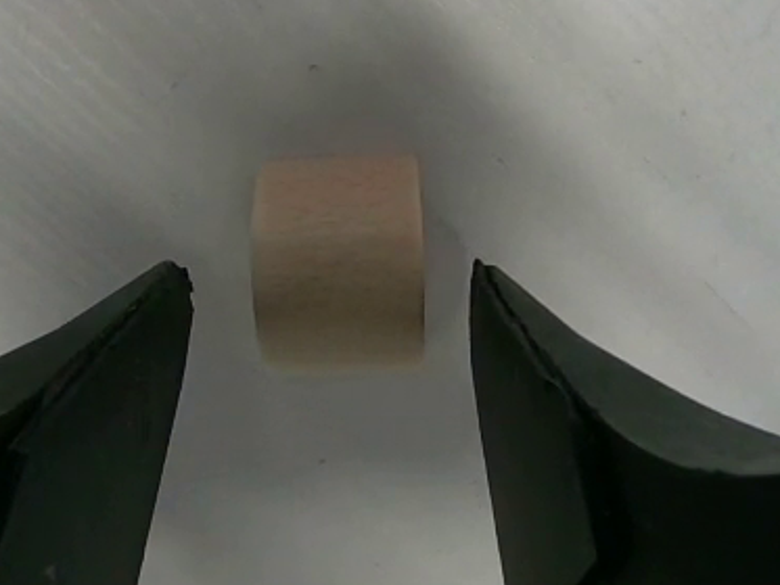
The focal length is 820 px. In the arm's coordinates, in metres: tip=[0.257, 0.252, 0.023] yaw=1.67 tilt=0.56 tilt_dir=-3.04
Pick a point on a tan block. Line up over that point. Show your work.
Tan block: pixel (337, 255)
Going straight down, the gripper lands at: (327, 285)
Error right in the picture ≈ 0.002 m
Error up in the picture ≈ 0.012 m
Picture right, in the arm's axes = (cos(yaw), sin(yaw)) = (cos(1.67), sin(1.67)) = (-0.099, 0.995)
Picture up, in the arm's axes = (-sin(yaw), cos(yaw)) = (-0.995, -0.099)
Move = error right × picture right + error up × picture up = 0.002 × (-0.099, 0.995) + 0.012 × (-0.995, -0.099) = (-0.012, 0.001) m
Target = tip + move = (0.257, 0.252) + (-0.012, 0.001) = (0.245, 0.253) m
Distance to move = √((-0.012)² + 0.001²) = 0.012 m
Lined up before moving (within 0.02 m)? 0.012 < 0.02, so yes
